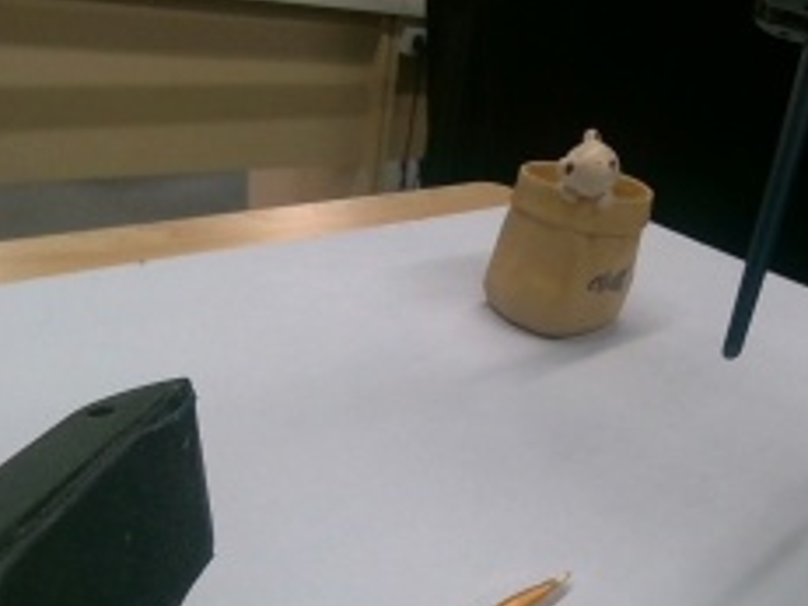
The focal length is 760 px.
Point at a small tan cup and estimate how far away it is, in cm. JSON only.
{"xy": [557, 281], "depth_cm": 39.6}
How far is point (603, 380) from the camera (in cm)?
38.3
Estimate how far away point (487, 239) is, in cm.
52.2
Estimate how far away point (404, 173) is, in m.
1.98
